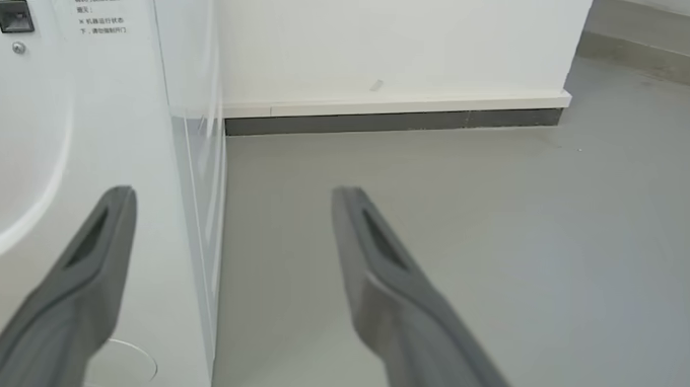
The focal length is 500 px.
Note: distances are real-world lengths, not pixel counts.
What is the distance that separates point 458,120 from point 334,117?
0.251m

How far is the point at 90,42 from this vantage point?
0.297 m

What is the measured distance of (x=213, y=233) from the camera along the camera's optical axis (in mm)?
661

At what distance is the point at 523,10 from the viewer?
0.964 m

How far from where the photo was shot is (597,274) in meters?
0.832

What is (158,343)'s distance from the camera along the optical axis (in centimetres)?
51.8

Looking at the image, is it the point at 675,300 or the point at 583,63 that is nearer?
the point at 675,300

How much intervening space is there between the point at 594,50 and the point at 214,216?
1.164 m

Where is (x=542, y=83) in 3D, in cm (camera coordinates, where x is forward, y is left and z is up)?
(106.7, -37.1, 21.5)

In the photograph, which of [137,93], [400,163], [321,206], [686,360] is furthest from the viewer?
[400,163]

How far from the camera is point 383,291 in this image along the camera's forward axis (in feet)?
0.299

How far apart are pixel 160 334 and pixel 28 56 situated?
316 millimetres

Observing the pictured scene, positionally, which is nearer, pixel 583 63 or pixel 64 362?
pixel 64 362

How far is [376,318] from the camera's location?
94mm

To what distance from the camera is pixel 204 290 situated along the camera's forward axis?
52.0 cm

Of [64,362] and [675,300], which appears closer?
[64,362]

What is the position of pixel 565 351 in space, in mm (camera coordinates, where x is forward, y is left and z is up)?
(722, -274, -200)

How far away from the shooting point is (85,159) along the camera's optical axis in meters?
0.353

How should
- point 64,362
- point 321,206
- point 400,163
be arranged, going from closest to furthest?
point 64,362 < point 321,206 < point 400,163

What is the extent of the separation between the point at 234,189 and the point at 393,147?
33.6cm

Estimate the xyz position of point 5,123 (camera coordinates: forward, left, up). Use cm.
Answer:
(34.4, 26.3, 5.5)

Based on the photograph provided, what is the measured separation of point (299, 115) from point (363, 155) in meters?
0.154

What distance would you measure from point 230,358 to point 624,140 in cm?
88.5
